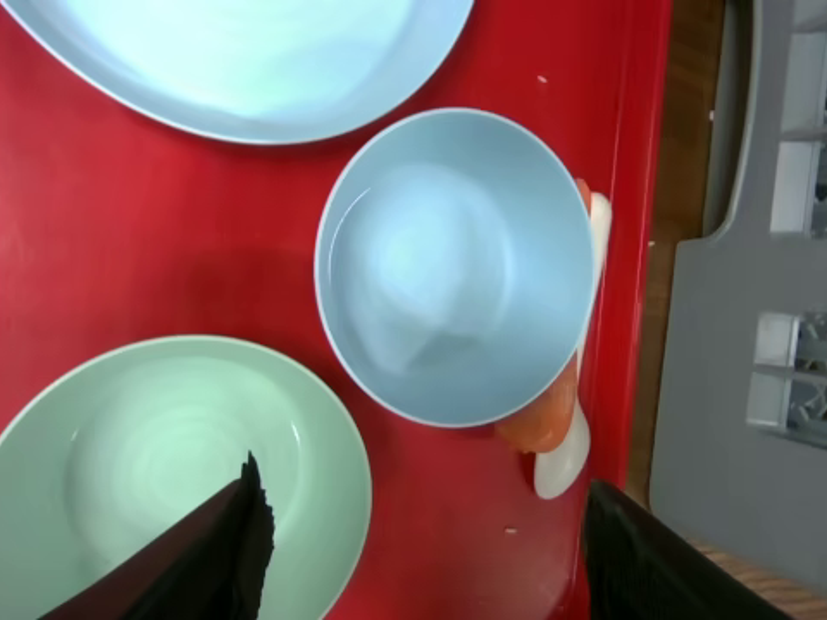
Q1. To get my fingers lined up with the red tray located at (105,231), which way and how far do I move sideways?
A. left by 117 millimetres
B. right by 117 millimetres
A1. A

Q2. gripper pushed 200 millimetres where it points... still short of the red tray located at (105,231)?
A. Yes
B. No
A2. B

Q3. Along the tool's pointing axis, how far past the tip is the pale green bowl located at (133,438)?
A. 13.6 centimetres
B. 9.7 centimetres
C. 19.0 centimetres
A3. B

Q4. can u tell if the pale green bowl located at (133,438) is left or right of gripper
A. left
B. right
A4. A

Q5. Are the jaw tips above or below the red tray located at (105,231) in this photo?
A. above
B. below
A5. B

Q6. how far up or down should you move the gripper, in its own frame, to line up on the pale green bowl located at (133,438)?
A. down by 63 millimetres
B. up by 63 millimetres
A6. A

